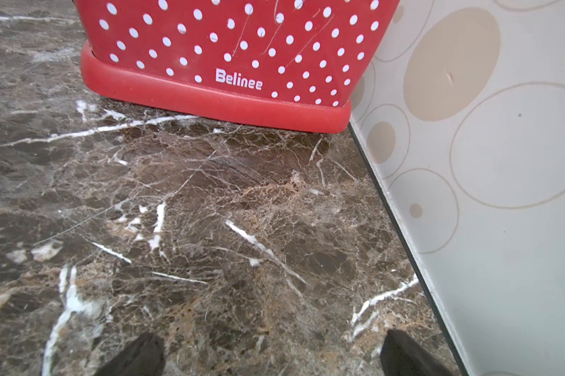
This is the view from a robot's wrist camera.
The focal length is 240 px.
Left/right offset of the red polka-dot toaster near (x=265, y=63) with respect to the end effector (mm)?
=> 9 millimetres left
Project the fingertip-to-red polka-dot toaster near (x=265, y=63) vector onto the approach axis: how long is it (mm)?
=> 177 millimetres
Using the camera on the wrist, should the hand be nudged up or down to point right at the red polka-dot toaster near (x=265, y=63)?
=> up
